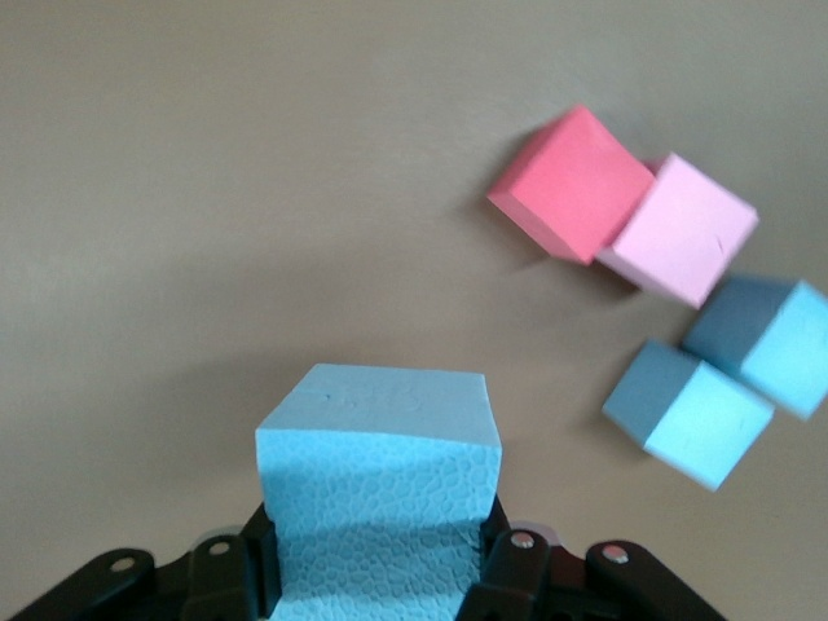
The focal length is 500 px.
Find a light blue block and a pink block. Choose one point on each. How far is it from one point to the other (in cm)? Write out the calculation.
Light blue block: pixel (378, 458), depth ≈ 12.3 cm
Pink block: pixel (688, 229), depth ≈ 27.6 cm
Offset across the image ≈ 18.0 cm
Depth offset = 27.6 - 12.3 = 15.3 cm
Straight-line distance = sqrt(offset across the image^2 + depth offset^2) = sqrt(18.0^2 + 15.3^2) = 23.6 cm
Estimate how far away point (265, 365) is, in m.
0.330
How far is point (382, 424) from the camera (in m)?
0.127
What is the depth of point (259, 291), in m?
0.320
